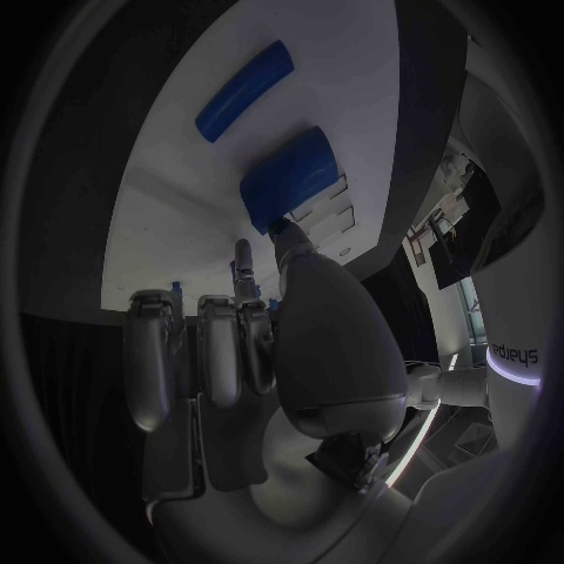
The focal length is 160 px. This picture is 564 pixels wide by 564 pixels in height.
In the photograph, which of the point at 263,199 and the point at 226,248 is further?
the point at 226,248

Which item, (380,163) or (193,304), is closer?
(380,163)

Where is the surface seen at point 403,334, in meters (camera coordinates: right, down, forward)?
(1.169, 0.394, 1.171)

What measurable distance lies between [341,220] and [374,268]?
1.651ft

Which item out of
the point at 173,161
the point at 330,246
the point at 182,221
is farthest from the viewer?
the point at 330,246

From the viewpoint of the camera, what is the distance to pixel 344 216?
0.155m

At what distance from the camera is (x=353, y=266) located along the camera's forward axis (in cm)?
40.1

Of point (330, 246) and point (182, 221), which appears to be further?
point (330, 246)

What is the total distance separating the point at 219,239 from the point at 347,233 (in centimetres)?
18.3

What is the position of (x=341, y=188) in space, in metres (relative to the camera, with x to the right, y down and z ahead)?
(0.057, -0.068, 0.127)

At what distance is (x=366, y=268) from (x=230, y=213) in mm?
502

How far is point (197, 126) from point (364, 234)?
0.276m

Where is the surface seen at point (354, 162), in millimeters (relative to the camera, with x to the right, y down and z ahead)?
(70, -88, 121)

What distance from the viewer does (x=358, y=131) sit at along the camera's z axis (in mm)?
94

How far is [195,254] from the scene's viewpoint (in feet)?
0.441

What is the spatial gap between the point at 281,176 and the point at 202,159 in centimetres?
5.2

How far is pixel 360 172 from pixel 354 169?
0.033ft

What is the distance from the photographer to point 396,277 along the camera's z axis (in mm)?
1323

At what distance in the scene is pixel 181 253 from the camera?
125mm

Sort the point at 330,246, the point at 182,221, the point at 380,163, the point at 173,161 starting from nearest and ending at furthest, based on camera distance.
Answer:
the point at 173,161 → the point at 182,221 → the point at 380,163 → the point at 330,246

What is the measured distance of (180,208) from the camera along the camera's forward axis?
0.092 meters

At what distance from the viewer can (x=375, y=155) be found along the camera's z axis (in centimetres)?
11.8

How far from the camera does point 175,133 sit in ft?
0.203
